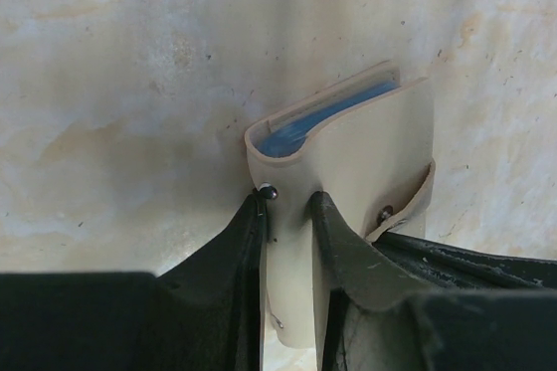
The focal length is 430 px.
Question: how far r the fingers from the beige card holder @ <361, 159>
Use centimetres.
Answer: 3.0

